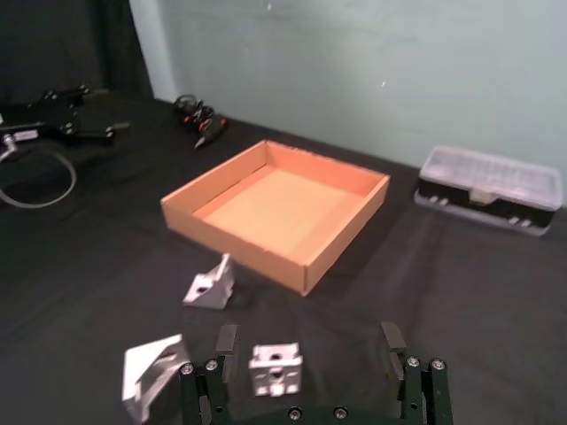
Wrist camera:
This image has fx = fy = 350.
the table at (495, 292) camera depth (inches) = 14
nearest pick (the point at (82, 289), the angle iron at (275, 368)) = angle iron at (275, 368)
the point at (294, 233) z-depth (inches) = 16
camera depth of the point at (515, 169) (inches) = 18
nearer item, the point at (248, 185) vs the point at (416, 154) = point at (248, 185)
the point at (254, 121) camera depth (inches) = 42
3D dist the angle iron at (275, 368) to the table at (495, 292) (inches) = 10
measured distance the point at (416, 154) to the point at (254, 121) (inches) = 20
